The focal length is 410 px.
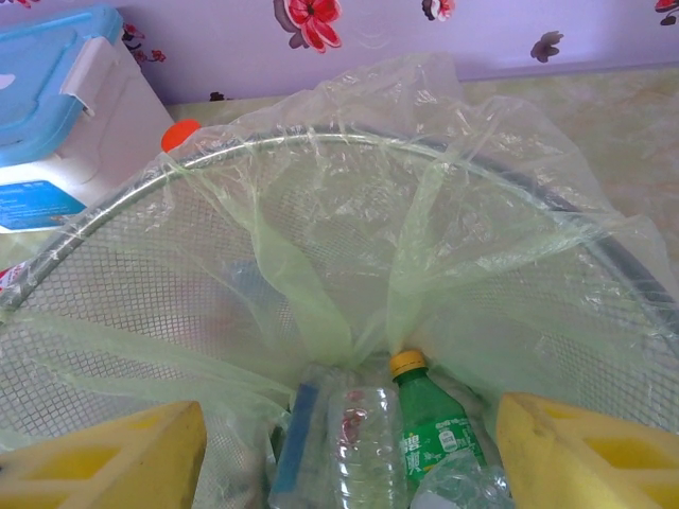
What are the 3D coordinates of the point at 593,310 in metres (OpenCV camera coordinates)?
(0.084, 0.018, 0.136)

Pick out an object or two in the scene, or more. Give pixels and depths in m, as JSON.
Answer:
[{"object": "yellow-capped bottle", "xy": [427, 429], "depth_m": 0.311}]

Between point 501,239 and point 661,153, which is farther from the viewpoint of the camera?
point 661,153

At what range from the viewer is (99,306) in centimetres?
19.5

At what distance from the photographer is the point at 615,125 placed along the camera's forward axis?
45.6 centimetres

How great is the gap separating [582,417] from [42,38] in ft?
2.206

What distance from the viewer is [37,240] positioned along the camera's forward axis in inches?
24.04

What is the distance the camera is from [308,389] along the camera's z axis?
36.9 centimetres

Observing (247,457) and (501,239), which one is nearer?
(501,239)

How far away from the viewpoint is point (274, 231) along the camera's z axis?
0.682 feet

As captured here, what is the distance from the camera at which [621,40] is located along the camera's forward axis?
0.482m

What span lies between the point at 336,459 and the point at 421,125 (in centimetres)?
24.2

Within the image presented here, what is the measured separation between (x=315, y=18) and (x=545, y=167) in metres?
0.488

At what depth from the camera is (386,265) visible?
23.1 cm

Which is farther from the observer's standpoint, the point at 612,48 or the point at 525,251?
the point at 612,48

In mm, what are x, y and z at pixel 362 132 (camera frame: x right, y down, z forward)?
(8, -47, 159)

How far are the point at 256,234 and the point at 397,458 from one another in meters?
0.198

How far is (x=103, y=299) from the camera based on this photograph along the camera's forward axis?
195 mm
